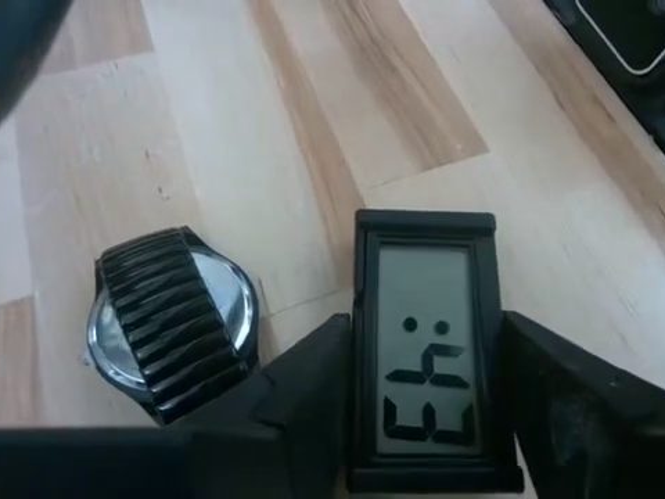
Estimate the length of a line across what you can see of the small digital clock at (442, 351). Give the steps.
Physical size ≈ 3.1 cm
Endpoints: (353, 351), (498, 351)
Size in pixels = 498 − 353 = 145 px
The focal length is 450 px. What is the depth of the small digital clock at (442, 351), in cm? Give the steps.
Depth = focal length × physical size ÷ size in pixels = 450 × 3.1 ÷ 145 = 9.6 cm
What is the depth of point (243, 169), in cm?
11.4
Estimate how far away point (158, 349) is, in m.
0.08
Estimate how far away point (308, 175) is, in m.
0.12
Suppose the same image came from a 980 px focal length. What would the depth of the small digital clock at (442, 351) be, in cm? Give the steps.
Depth = focal length × physical size ÷ size in pixels = 980 × 3.1 ÷ 145 = 21.0 cm
